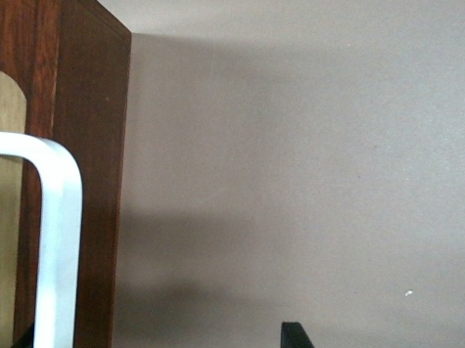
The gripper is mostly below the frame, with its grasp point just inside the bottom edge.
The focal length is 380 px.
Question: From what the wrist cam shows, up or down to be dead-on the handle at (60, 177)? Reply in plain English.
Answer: For pointing at the handle at (60, 177), the required shift in the wrist image is up.

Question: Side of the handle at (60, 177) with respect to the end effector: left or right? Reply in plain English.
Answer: With respect to the fingers, the handle at (60, 177) is located on the left.

